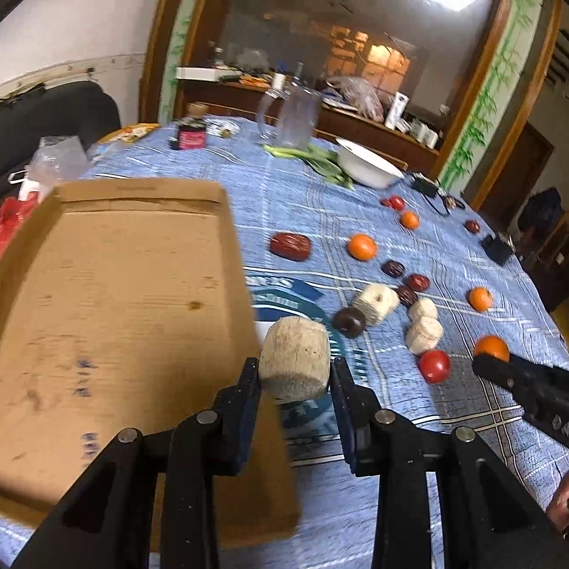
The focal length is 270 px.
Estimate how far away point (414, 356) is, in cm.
22.6
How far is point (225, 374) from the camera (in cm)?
17.0
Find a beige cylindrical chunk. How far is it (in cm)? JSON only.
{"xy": [294, 364], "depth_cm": 10.6}
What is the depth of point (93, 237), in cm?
20.6
